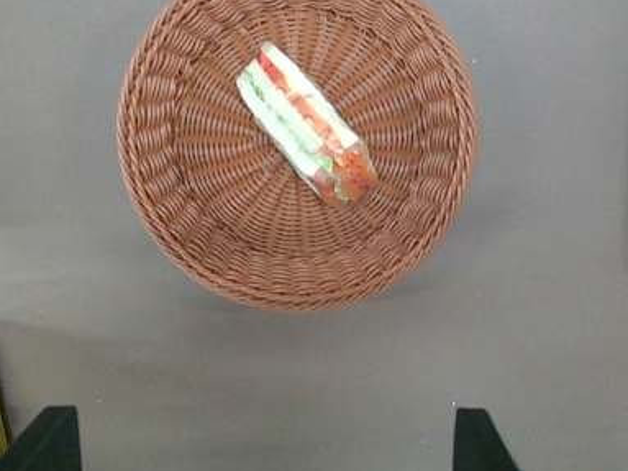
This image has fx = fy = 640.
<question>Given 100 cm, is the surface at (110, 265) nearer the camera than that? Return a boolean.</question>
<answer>True</answer>
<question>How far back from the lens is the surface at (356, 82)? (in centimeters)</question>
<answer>Depth: 55.2 cm.</answer>
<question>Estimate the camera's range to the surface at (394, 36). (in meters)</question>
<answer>Around 0.532 m.</answer>
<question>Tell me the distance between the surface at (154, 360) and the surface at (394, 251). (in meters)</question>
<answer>About 0.257 m, straight-line.</answer>
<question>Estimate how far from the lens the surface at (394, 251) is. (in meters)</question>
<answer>Roughly 0.558 m.</answer>
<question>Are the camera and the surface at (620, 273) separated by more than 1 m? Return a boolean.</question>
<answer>False</answer>
